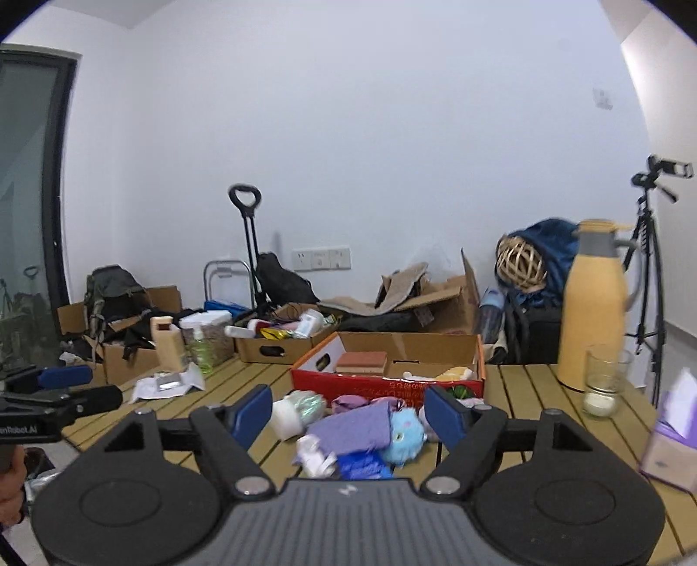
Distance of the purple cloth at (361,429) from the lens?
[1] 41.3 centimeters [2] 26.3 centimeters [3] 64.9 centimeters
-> [1]
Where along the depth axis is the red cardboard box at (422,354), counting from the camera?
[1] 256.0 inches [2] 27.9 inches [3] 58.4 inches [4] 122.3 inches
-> [2]
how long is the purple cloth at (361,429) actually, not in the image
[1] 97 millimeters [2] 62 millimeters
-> [1]
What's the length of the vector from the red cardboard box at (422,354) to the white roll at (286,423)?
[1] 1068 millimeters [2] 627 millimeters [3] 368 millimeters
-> [3]
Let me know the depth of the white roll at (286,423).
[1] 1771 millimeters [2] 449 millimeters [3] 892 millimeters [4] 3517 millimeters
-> [2]
